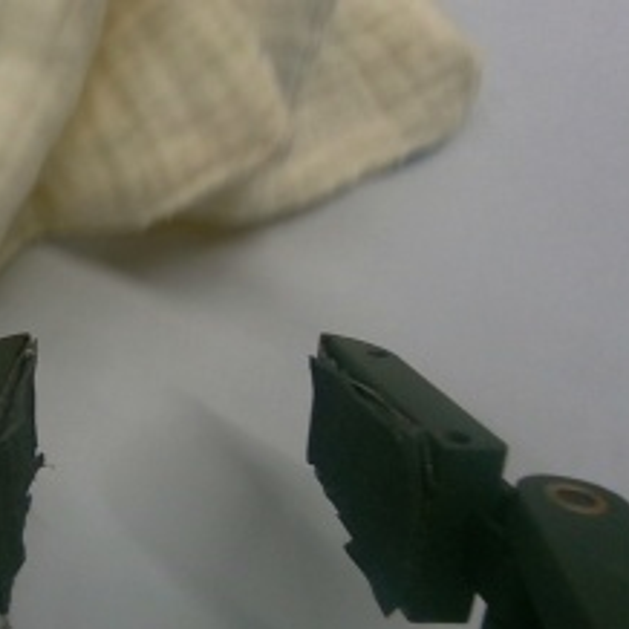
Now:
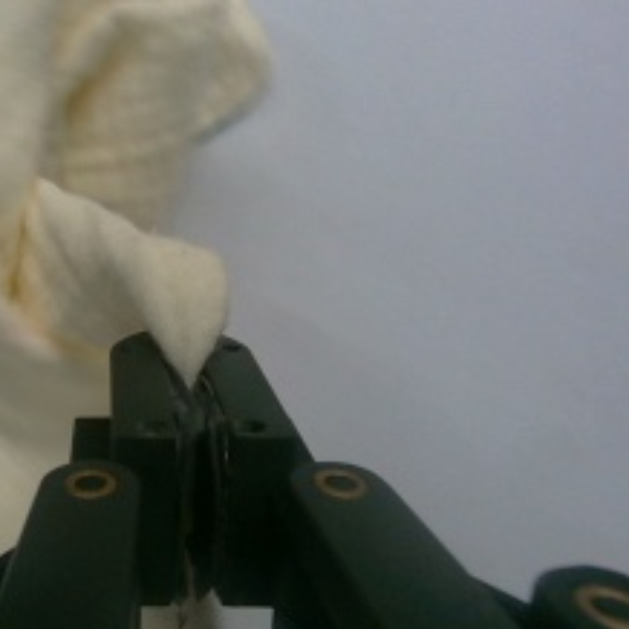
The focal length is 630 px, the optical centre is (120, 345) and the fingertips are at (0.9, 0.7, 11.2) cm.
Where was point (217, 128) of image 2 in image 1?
[409, 159]
